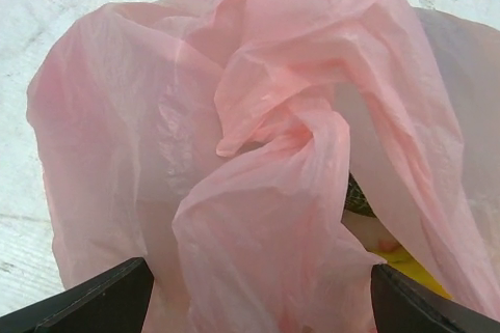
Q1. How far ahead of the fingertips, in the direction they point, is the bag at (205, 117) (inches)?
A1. approx. 1.4 in

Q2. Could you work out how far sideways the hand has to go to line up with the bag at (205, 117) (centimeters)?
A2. left 1.9 cm

